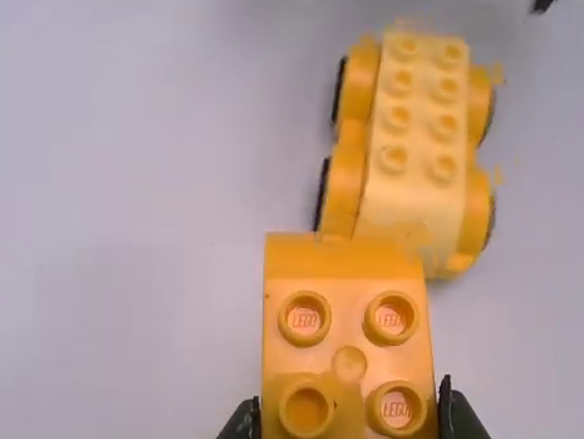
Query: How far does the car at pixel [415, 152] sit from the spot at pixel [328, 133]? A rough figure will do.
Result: 0.06m or so.
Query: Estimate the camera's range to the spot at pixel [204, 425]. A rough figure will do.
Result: Depth: 0.16m.
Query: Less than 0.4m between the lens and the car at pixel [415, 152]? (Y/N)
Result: Y
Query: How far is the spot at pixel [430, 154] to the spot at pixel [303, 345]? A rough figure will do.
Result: My estimate is 0.09m.
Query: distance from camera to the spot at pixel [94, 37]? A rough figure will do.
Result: Its depth is about 0.23m.
